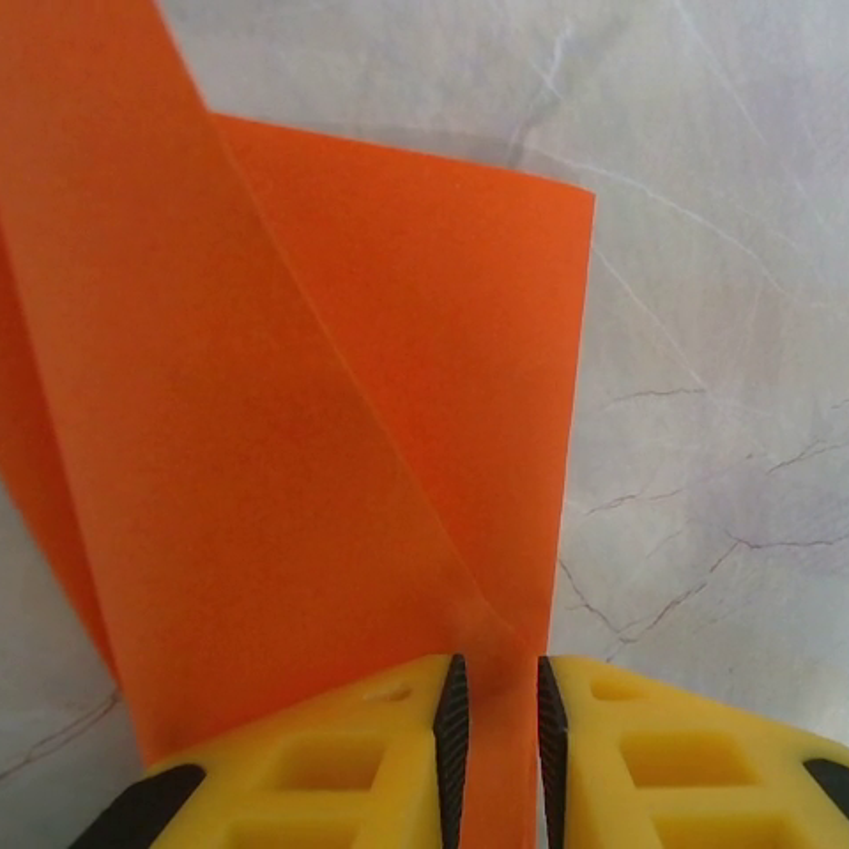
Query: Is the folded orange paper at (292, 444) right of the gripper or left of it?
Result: left
